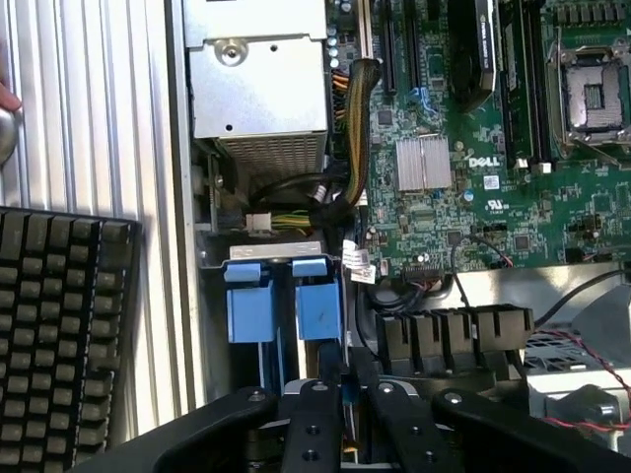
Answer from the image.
> ok so the keyboard at pixel x=59, y=334 and the disk at pixel x=317, y=310, which one is further away from the camera in this shot
The keyboard
> In three-dimensional space, how far apart are the keyboard at pixel x=59, y=334 and pixel x=595, y=47 in mm?
514 mm
> Please report the distance between the lens and pixel x=504, y=89. [mm]
327 mm
> Measure how far the disk at pixel x=317, y=310 and pixel x=625, y=290 are from each other. [mm]
215 mm
> Distance of pixel x=362, y=293 from the lens in mm?
332 mm
> How far back from the lens is pixel x=563, y=263 in mm?
332 mm
